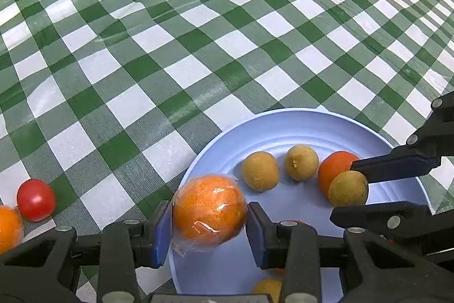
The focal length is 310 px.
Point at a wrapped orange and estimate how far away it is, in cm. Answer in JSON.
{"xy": [210, 209], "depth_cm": 13.8}
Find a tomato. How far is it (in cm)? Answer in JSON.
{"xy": [35, 199], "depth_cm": 19.4}
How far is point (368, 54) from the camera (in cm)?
32.1
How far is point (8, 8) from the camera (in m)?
0.315
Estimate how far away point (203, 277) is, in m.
0.182
